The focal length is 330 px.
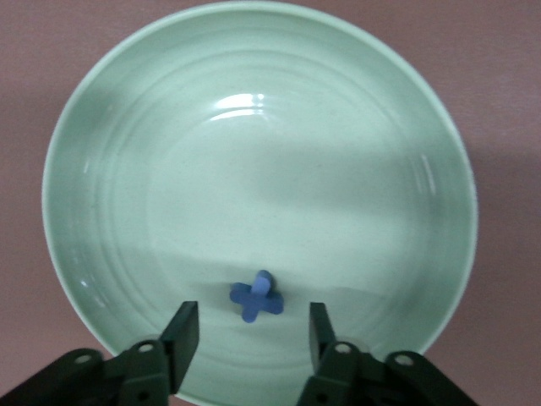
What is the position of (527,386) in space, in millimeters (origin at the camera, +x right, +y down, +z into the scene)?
(150, 106, 192)

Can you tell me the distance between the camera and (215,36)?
0.14 metres

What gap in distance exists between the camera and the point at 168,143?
0.16m

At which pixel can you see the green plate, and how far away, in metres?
(127, 169), 0.168 metres

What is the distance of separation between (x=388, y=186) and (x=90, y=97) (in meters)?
0.14

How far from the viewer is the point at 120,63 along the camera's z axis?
0.14 meters

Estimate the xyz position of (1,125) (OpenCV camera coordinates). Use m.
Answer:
(-0.145, -0.043, 0.174)

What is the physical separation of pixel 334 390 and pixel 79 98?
0.485 ft

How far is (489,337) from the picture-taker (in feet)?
0.61

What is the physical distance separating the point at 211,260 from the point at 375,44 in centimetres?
12.9

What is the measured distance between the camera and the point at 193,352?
150 millimetres

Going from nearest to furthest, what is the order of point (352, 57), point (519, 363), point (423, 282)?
point (352, 57)
point (423, 282)
point (519, 363)

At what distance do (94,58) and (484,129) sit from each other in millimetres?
194

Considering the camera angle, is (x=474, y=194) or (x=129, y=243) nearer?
(x=474, y=194)

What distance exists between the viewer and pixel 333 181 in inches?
6.38

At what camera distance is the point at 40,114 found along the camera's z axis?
0.17 meters

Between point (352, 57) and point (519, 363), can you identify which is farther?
point (519, 363)

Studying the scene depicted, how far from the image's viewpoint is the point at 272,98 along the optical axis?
15.4cm
